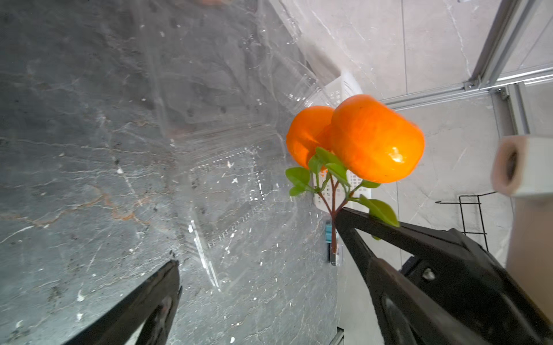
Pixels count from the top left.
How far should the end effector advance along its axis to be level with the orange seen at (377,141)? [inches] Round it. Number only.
2
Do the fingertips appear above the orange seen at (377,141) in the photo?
nope
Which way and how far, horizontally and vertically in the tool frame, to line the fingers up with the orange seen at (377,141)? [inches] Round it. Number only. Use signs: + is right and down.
(2, -2)
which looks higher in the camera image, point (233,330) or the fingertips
the fingertips
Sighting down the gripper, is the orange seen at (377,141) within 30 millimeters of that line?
nope
